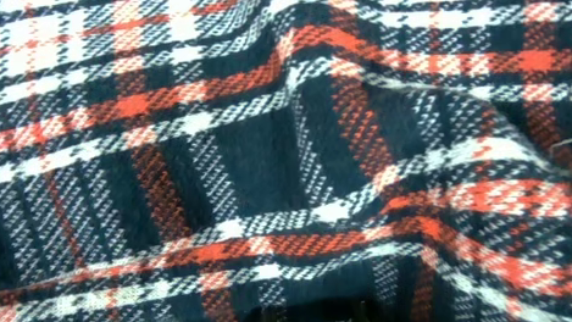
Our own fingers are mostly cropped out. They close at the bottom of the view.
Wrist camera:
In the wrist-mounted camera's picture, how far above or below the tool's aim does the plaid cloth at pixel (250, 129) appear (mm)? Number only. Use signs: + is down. -42
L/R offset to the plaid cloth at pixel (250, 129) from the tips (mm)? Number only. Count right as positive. -17
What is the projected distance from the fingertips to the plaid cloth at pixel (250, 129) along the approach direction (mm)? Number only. 14
